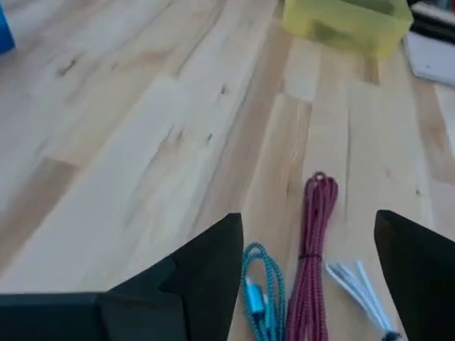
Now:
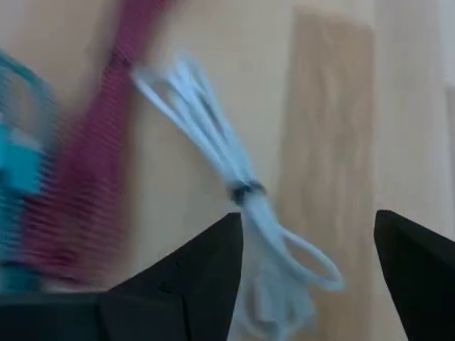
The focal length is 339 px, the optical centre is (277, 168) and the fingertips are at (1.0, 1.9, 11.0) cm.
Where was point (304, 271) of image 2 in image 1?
out of view
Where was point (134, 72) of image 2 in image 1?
[323, 262]
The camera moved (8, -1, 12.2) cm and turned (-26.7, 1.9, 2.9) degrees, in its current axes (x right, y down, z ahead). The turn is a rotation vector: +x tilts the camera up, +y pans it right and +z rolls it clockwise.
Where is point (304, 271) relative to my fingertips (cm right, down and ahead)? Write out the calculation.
Match in image 1: out of view, so can't triangulate
Depth ≈ 13.2 cm
Right of the camera = (x − centre x) × depth / focal length = (304 − 277) × 13.2 / 339 = 1.1 cm
Down from the camera = (y − centre y) × depth / focal length = (271 − 168) × 13.2 / 339 = 4.0 cm
From the fingertips = (right, down, depth) − fingertips = (1.1, 4.0, 13.2) − (1.0, 1.9, 11.0) = (0.1, 2.1, 2.2) cm
Is that point where the fingertips would close? no
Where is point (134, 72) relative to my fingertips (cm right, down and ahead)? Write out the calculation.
Match in image 1: (323, 262)
Lens distortion: small
Corrected for the turn = (323, 262) rotated by (26.7, -1.9, -2.9) degrees = (311, 99)
Disparity in x = 311 − 134 = 177 px
Pixels from centre = 311 − 277 = 34 px
Depth = (focal length × move right − pixels from centre × move ahead) / disparity = (339 × 8 − 34 × 12.2) / 177 = (2712 − 414.8) / 177 = 2297.2 / 177 = 13.0 cm
Right of the camera = (x − centre x) × depth / focal length = (134 − 277) × 13.0 / 339 = -5.5 cm
Down from the camera = (y − centre y) × depth / focal length = (72 − 168) × 13.0 / 339 = -3.7 cm
From the fingertips = (right, down, depth) − fingertips = (-5.5, -3.7, 13.0) − (1.0, 1.9, 11.0) = (-6.5, -5.6, 2.0) cm
Is that point where the fingertips would close? no
